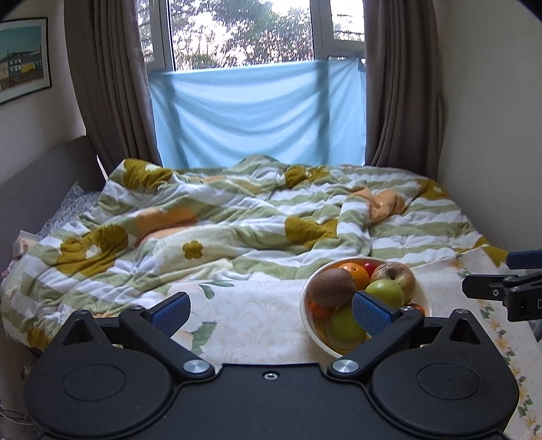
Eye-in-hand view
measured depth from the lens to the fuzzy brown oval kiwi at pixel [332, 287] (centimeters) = 30.8
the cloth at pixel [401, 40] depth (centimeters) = 87.0
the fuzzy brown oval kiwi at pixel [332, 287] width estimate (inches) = 2.4
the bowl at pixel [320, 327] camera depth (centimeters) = 33.2
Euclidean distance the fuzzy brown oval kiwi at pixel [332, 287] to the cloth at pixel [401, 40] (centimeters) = 135.1
